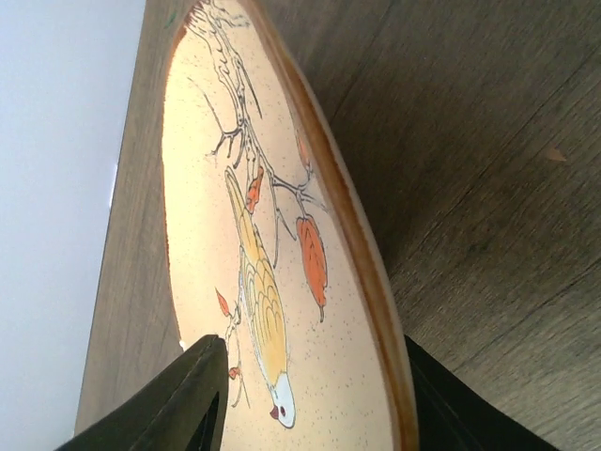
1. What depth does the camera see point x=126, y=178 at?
The camera is separated from point x=126, y=178 by 0.294 m.
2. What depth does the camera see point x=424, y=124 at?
The camera is separated from point x=424, y=124 by 0.121 m.
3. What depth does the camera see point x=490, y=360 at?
The camera is separated from point x=490, y=360 by 0.118 m.
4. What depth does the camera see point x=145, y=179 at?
The camera is separated from point x=145, y=179 by 0.271 m.
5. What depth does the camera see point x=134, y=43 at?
The camera is separated from point x=134, y=43 by 0.284 m.
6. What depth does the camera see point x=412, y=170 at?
The camera is separated from point x=412, y=170 by 0.126 m.
